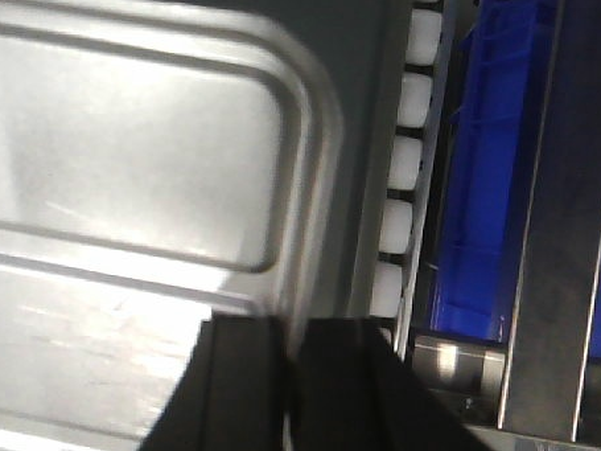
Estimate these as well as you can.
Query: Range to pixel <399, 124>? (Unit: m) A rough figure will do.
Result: Approximately 0.34 m
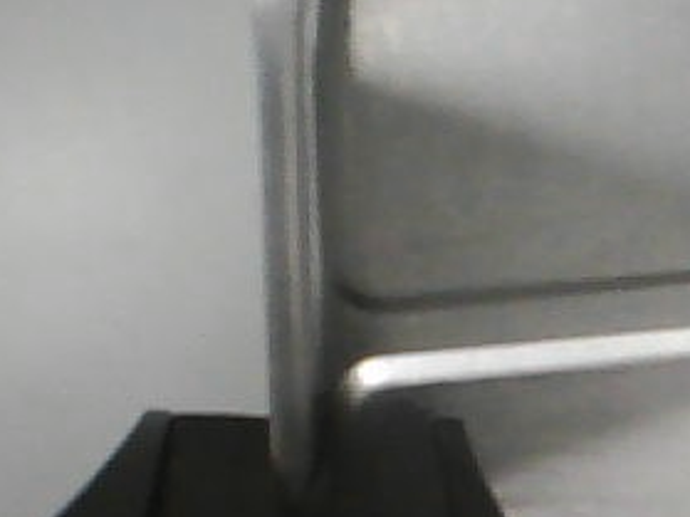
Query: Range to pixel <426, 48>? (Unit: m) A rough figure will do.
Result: Approximately 0.14 m
